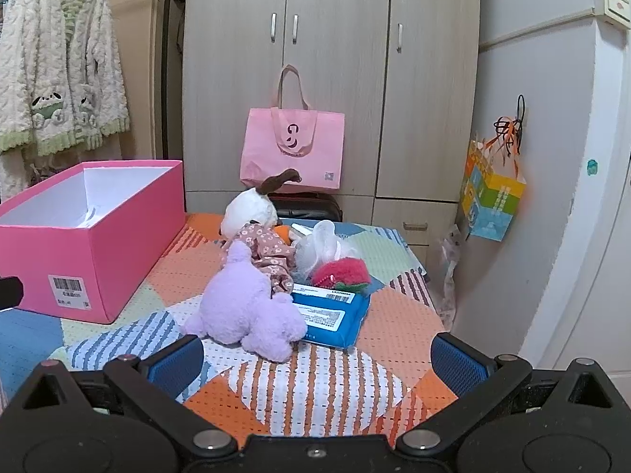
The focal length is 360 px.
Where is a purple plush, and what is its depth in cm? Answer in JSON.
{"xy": [238, 306], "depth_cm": 30.2}
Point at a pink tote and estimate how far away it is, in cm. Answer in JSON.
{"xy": [283, 139], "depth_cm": 106.5}
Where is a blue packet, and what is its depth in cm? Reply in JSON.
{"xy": [333, 315], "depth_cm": 33.5}
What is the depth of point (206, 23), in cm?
96.1
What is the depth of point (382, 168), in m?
1.226
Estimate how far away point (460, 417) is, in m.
0.062
